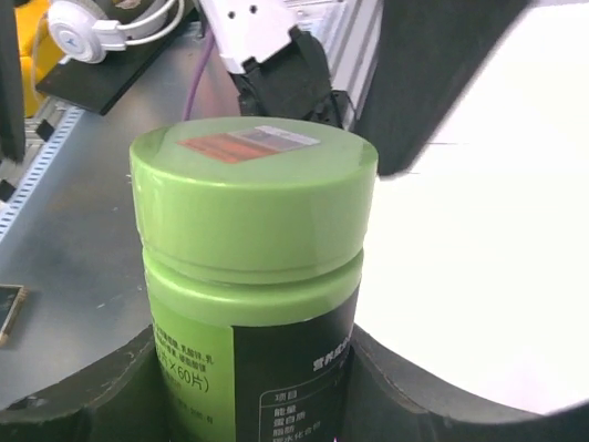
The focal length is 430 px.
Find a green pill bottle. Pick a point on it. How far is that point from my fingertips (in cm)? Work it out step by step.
Where the fingertips would meet: pixel (254, 322), depth ≈ 14.9 cm
Green pill bottle: pixel (252, 205), depth ≈ 7.2 cm
Ahead = object depth - fingertip depth = 7.2 - 14.9 = -7.7 cm
Right of the fingertips ≈ 0.1 cm
Down from the fingertips ≈ -2.8 cm
Total distance = √(ahead² + right² + down²) = √((-7.7)² + 0.1² + (-2.8)²) = 8.2 cm
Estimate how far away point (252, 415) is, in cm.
9.7
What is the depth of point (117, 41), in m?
0.67
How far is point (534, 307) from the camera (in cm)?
34.3
